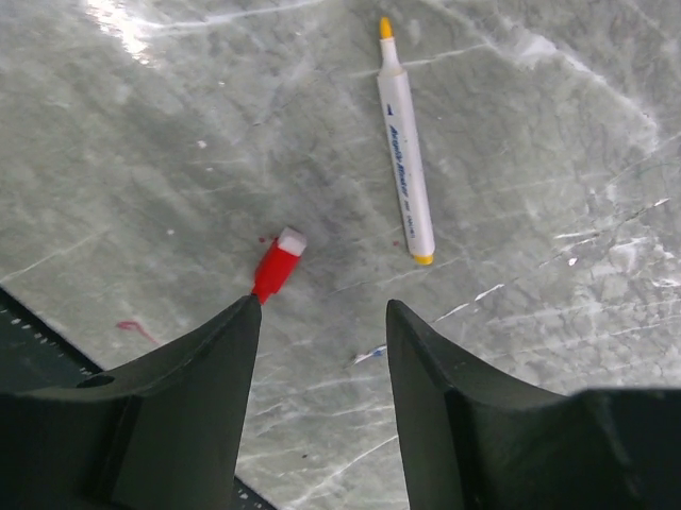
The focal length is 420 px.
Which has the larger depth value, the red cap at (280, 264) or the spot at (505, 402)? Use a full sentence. Between the red cap at (280, 264) and the spot at (505, 402), the greater distance from the camera belongs to the red cap at (280, 264).
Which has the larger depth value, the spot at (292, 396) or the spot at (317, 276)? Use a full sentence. Between the spot at (292, 396) and the spot at (317, 276), the greater distance from the camera belongs to the spot at (292, 396).
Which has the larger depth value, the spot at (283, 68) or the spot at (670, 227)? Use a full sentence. Between the spot at (283, 68) and the spot at (670, 227), the greater distance from the camera belongs to the spot at (670, 227).
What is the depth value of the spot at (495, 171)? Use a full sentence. The spot at (495, 171) has a depth from the camera of 20.3 centimetres.
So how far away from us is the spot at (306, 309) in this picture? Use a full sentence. From the lens, the spot at (306, 309) is about 22.5 centimetres away.
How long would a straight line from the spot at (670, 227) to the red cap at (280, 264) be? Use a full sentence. The straight-line distance between the spot at (670, 227) and the red cap at (280, 264) is 22.5 centimetres.
